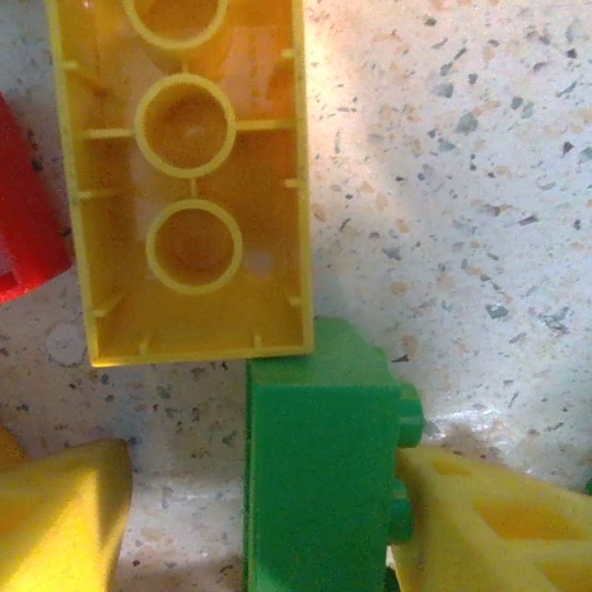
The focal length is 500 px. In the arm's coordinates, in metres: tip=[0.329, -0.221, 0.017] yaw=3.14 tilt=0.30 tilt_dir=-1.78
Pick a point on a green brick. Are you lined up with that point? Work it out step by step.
Green brick: pixel (331, 414)
Where the gripper would land: (254, 467)
Error right in the picture ≈ 0.009 m
Error up in the picture ≈ 0.023 m
Picture right, in the arm's axes = (cos(yaw), sin(yaw)) = (cos(3.14), sin(3.14)) = (-1.000, 0.002)
Picture up, in the arm's axes = (-sin(yaw), cos(yaw)) = (-0.002, -1.000)
Move = error right * picture right + error up * picture up = 0.009 * (-1.000, 0.002) + 0.023 * (-0.002, -1.000) = (-0.009, -0.023) m
Goal = tip + move = (0.329, -0.221) + (-0.009, -0.023) = (0.320, -0.244) m
Distance to move = sqrt((-0.009)^2 + (-0.023)^2) = 0.025 m
Lined up (within 0.02 m)? 0.025 >= 0.02, so no
